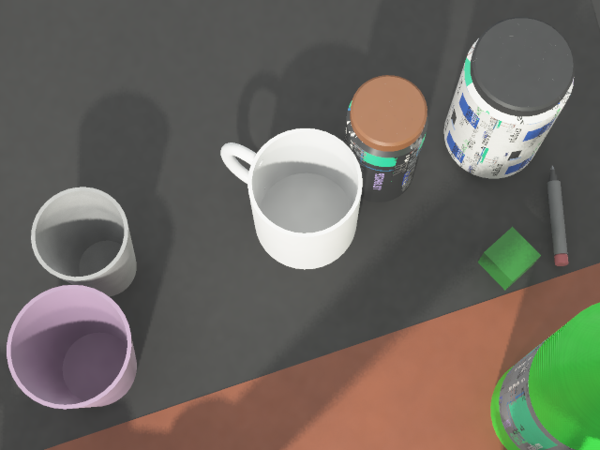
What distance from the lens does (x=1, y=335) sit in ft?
2.871

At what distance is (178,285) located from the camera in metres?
0.885

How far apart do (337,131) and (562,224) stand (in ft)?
0.684

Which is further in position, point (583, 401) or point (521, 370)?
point (521, 370)

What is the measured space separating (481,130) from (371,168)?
0.296ft

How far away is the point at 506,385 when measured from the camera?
2.594 ft

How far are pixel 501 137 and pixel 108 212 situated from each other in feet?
1.026

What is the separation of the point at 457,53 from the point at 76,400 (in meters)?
0.447

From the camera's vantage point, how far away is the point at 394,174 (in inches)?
32.69

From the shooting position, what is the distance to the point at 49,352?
0.833 meters

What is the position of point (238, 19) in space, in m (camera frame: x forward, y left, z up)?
(0.954, 0.056, 0.187)

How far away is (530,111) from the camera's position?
0.765 meters

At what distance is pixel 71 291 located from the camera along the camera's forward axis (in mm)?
778

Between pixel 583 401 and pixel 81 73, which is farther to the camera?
pixel 81 73

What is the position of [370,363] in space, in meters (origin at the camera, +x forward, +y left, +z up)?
(0.864, -0.058, -0.114)

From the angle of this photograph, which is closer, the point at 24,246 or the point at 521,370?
the point at 521,370

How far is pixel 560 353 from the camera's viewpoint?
628 mm

